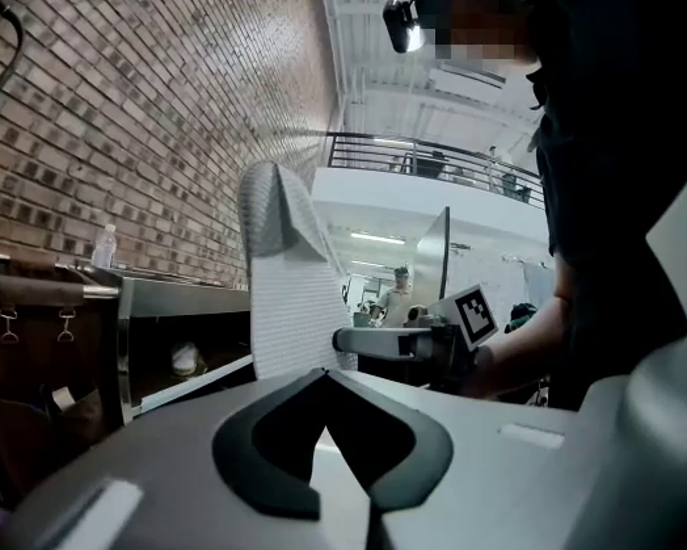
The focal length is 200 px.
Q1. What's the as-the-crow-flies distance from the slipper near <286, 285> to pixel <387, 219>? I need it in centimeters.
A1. 330.8 cm

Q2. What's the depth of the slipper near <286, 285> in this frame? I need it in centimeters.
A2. 18.0 cm

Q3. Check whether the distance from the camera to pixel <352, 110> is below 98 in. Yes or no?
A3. No

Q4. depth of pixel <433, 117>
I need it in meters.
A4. 3.820 m

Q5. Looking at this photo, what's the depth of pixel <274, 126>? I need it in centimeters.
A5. 145.9 cm

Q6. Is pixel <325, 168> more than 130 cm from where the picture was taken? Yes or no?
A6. Yes

